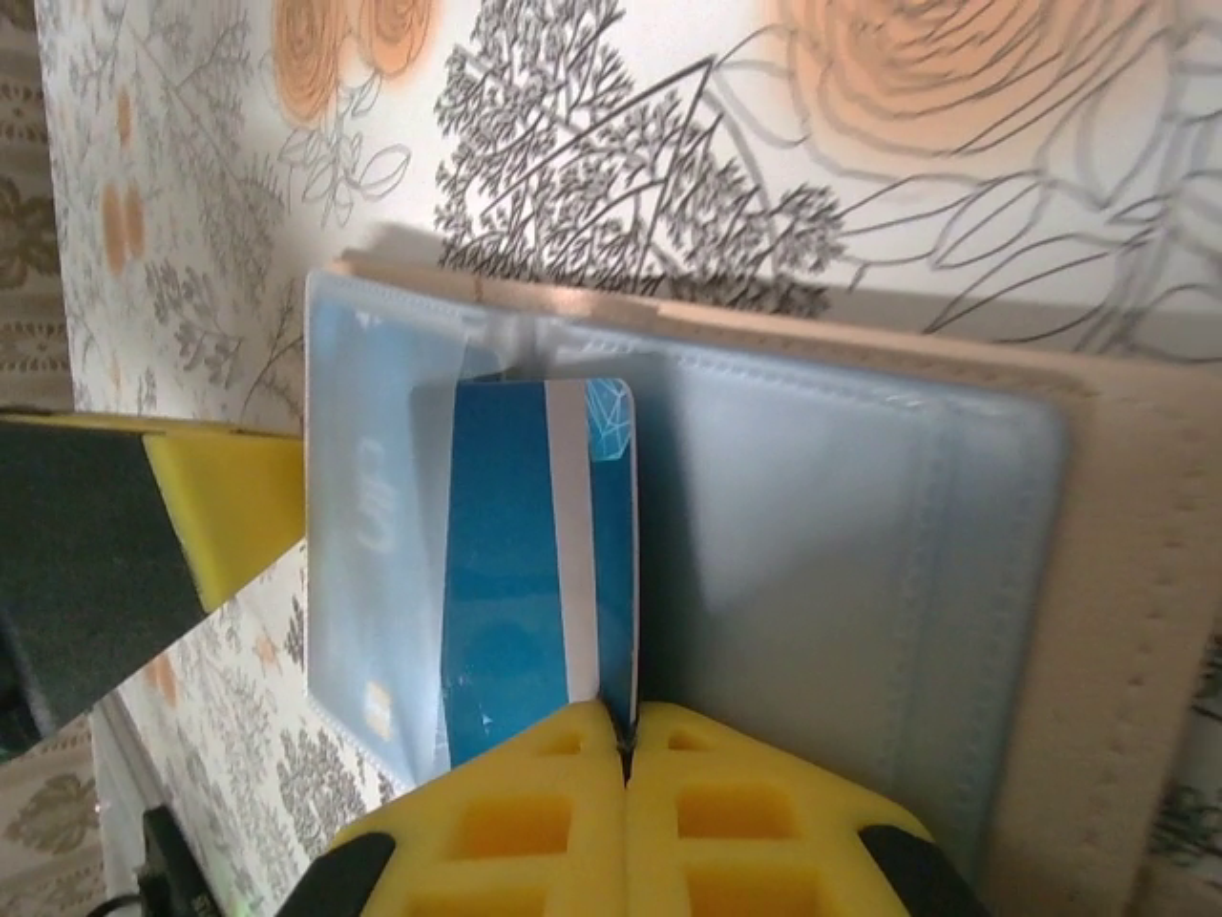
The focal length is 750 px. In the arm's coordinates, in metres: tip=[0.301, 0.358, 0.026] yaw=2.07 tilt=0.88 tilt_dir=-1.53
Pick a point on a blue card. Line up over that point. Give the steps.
Blue card: pixel (518, 554)
Where the gripper would land: (691, 712)
Offset right in the image: about -0.018 m
Offset up in the image: about 0.022 m
Image right, in the arm's axes = (cos(yaw), sin(yaw)) = (cos(2.07), sin(2.07)) = (-0.479, 0.878)
Image up, in the arm's axes = (-sin(yaw), cos(yaw)) = (-0.878, -0.479)
Move = offset right * image right + offset up * image up = -0.018 * (-0.479, 0.878) + 0.022 * (-0.878, -0.479) = (-0.011, -0.026) m
Target = tip + move = (0.301, 0.358) + (-0.011, -0.026) = (0.290, 0.332) m
Distance to move = sqrt((-0.011)^2 + (-0.026)^2) = 0.028 m
Lined up to begin with (within 0.02 m)? 0.028 >= 0.02, so no
